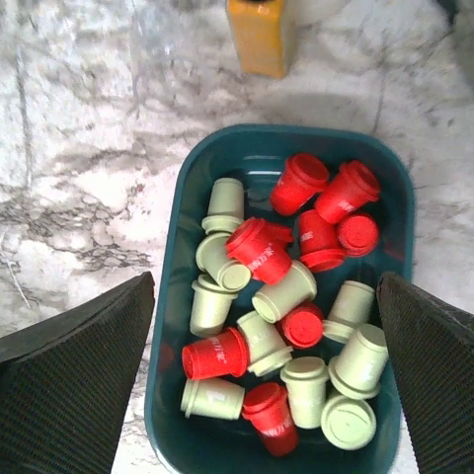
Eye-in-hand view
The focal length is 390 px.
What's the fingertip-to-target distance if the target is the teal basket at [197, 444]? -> Approximately 7.3 inches.
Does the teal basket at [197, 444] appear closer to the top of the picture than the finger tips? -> No.
